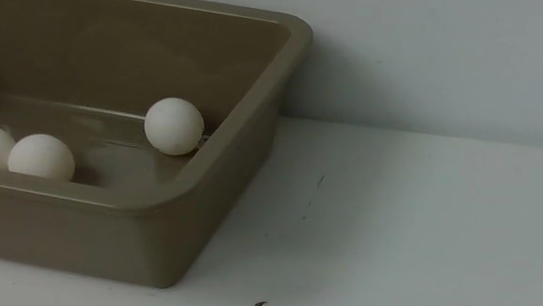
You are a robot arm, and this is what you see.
<question>Estimate the distance between the camera and point [68, 79]. I need it in mm. Number only.</question>
<answer>723</answer>
<question>Estimate the distance between the camera and point [376, 299]. I need it in mm. Number only.</question>
<answer>526</answer>
<question>Estimate the distance between the camera and point [306, 219]. I need it in mm. Number only.</question>
<answer>597</answer>
<question>Estimate the distance between the camera and point [535, 52]. I need it in mm. Number only.</question>
<answer>611</answer>
<question>Estimate the distance between the camera and point [250, 27]. I need it in mm. Number only.</question>
<answer>636</answer>
<question>Estimate the distance between the camera and point [259, 241]. I need it in mm. Number only.</question>
<answer>581</answer>
<question>How far is point [216, 189] from me, looking through this camera? I need it in mm. Number only.</question>
<answer>557</answer>
<question>In three-dimensional space, how far apart are point [216, 189] and point [535, 52]? I need it in mm. Number only.</question>
<answer>239</answer>
